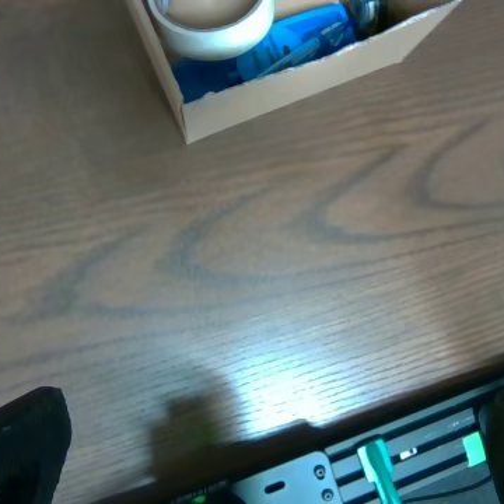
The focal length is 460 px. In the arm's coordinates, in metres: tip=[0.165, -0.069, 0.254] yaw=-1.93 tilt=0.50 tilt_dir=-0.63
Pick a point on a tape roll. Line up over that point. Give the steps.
Tape roll: at (221, 42)
Where the gripper would land: (222, 306)
Error right in the picture ≈ -0.005 m
Error up in the picture ≈ 0.186 m
Picture right, in the arm's axes = (cos(yaw), sin(yaw)) = (cos(-1.93), sin(-1.93)) = (-0.352, -0.936)
Picture up, in the arm's axes = (-sin(yaw), cos(yaw)) = (0.936, -0.352)
Move = error right · picture right + error up · picture up = -0.005 · (-0.352, -0.936) + 0.186 · (0.936, -0.352) = (0.176, -0.061) m
Target = tip + move = (0.165, -0.069) + (0.176, -0.061) = (0.341, -0.130) m
Length of the move = √(0.176² + (-0.061)²) = 0.186 m
Lined up to begin with (within 0.02 m)? 0.186 ≥ 0.02, so no
